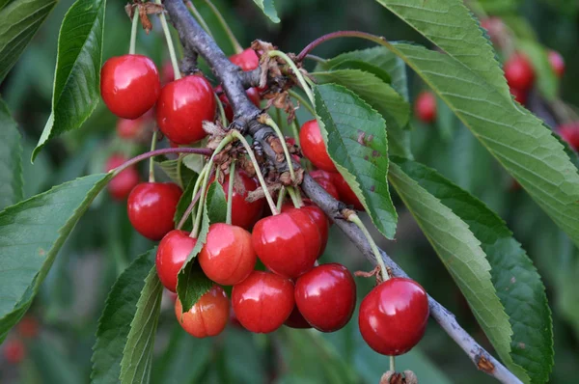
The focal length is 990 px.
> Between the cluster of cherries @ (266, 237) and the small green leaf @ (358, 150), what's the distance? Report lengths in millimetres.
39 millimetres
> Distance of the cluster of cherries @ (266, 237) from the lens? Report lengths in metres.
0.291 metres
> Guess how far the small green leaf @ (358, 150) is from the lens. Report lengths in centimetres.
30.0 centimetres
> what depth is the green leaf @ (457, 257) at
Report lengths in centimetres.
30.5 centimetres
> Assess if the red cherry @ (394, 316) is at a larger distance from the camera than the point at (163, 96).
No
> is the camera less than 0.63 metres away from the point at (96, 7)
Yes
